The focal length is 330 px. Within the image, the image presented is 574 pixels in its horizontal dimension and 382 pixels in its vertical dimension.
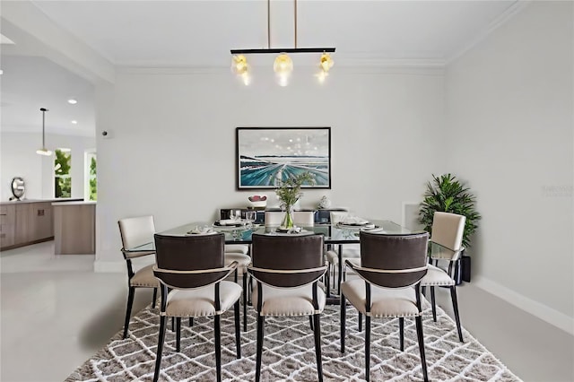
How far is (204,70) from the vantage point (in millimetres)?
4598

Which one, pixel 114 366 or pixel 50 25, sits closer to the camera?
pixel 114 366

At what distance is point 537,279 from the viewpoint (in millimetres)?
2959

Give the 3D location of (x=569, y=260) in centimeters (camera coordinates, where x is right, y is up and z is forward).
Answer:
(230, -56, 264)

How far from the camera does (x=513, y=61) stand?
329 centimetres

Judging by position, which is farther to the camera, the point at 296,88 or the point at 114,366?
the point at 296,88

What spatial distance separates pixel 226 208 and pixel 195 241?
2.64 m

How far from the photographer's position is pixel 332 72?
4598mm

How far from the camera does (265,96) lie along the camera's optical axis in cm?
461

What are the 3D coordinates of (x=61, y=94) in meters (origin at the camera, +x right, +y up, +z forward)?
(-4.01, 1.71, 5.79)

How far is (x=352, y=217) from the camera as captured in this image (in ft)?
10.8

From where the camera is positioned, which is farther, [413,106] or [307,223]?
[413,106]

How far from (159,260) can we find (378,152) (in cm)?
350

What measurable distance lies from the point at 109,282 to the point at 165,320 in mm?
2581

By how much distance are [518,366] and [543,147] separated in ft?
6.16

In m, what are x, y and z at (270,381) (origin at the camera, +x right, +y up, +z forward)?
(-0.10, -1.14, 1.95)

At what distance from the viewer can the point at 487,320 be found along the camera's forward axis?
2.84 meters

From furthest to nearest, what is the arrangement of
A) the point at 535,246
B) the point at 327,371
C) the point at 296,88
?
1. the point at 296,88
2. the point at 535,246
3. the point at 327,371

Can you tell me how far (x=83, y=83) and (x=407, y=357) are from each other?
5.83 metres

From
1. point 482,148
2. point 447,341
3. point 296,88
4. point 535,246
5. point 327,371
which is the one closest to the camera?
point 327,371

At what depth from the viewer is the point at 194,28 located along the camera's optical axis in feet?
11.7

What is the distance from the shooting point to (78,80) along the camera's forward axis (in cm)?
507

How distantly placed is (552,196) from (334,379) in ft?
8.00
